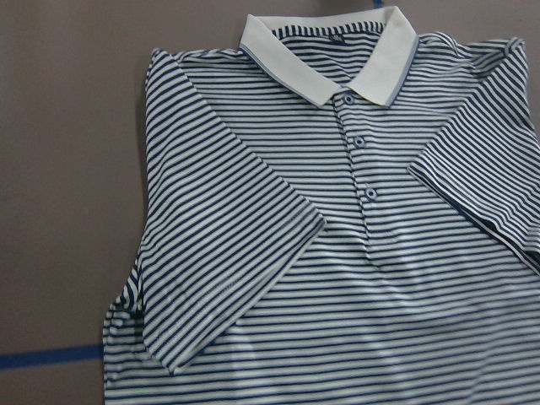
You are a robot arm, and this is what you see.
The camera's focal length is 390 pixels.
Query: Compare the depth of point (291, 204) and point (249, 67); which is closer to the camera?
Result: point (291, 204)
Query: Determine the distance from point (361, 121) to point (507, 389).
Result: roughly 25.0 centimetres
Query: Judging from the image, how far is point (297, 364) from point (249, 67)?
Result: roughly 26.9 centimetres
